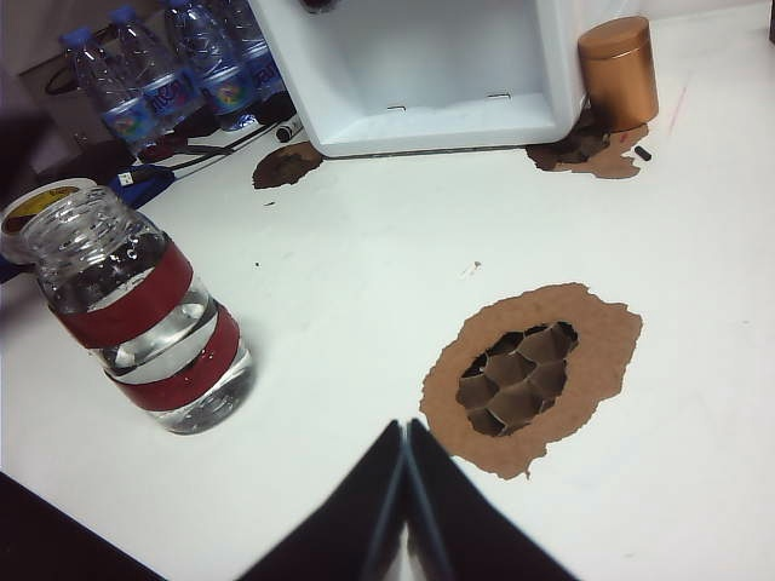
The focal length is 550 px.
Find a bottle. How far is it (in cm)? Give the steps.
Location: (116, 281)
Edges: (50, 204), (229, 412)
Size in the image = √((229 - 50)² + (412 - 204)²) = 274 px
True size ≈ 13.5 cm
Depth = focal length · true size / size in the image = 550 · 13.5 / 274 = 27.1 cm
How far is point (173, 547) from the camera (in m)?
0.25
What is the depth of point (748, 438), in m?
0.21
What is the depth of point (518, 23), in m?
0.41
